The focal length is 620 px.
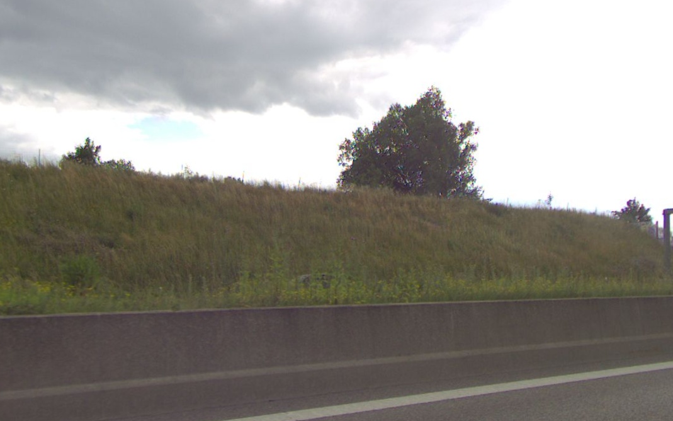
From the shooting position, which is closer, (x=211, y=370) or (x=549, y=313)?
(x=211, y=370)

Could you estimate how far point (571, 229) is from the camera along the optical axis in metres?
68.2

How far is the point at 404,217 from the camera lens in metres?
55.5

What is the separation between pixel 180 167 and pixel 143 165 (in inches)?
115

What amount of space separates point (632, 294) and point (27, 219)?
33.1m

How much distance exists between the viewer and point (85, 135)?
5086 centimetres

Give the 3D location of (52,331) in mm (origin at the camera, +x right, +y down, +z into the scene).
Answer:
(-2476, 1010, 5101)

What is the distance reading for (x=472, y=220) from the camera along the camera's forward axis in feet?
199

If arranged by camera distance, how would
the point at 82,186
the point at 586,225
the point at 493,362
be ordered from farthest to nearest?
the point at 586,225, the point at 82,186, the point at 493,362

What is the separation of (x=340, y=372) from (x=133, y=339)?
2382 mm

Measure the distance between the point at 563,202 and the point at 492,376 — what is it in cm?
7371

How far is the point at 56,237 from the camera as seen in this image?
33831 millimetres

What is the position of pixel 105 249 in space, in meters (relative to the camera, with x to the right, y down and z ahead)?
(-13.43, 2.13, 34.61)

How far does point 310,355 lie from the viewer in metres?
6.74

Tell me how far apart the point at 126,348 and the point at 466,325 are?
4.62 meters

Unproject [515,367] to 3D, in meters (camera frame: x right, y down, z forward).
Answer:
(2.34, 2.00, 8.46)

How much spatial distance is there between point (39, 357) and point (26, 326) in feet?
0.93

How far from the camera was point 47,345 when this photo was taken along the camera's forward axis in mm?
5083

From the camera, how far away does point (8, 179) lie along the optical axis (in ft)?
123

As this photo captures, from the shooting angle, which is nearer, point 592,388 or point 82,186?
point 592,388

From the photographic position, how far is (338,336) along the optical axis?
704 centimetres

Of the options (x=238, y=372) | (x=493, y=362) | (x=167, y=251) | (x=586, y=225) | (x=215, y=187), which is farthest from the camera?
(x=586, y=225)

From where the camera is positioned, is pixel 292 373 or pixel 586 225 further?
pixel 586 225
